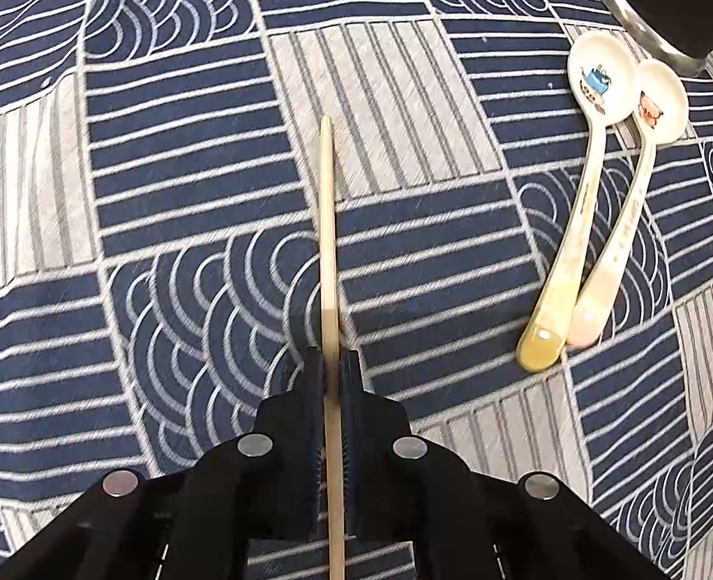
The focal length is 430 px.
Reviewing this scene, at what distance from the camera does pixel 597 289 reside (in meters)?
0.142

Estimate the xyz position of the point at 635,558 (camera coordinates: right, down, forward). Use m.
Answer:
(0.048, 0.046, 0.051)

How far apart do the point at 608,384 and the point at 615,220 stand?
0.068 meters

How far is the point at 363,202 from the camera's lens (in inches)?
5.44

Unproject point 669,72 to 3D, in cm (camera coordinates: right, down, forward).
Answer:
(16.4, -10.6, 15.6)

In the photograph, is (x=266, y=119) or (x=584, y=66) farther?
(x=584, y=66)

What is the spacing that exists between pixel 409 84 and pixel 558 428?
0.140 metres

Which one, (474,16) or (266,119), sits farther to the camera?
(474,16)

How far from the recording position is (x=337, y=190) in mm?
137

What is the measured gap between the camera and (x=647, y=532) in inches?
5.82

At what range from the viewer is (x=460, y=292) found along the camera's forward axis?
14.1 centimetres

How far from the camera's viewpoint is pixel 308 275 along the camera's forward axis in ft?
0.435

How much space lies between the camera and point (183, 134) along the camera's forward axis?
129 millimetres

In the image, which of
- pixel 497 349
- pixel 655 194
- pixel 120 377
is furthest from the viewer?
pixel 655 194

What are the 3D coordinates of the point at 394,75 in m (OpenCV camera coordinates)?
(0.015, -0.080, 0.146)

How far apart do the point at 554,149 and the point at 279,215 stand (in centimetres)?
11.3

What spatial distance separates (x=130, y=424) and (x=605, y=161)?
0.210 meters

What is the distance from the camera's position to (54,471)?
0.109 meters

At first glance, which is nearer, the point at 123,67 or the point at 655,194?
the point at 123,67

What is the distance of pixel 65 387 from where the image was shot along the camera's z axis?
11.4 cm

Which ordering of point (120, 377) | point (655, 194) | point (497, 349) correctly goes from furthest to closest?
point (655, 194)
point (497, 349)
point (120, 377)

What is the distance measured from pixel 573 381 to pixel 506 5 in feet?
0.551

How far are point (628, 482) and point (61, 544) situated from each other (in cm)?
19.9
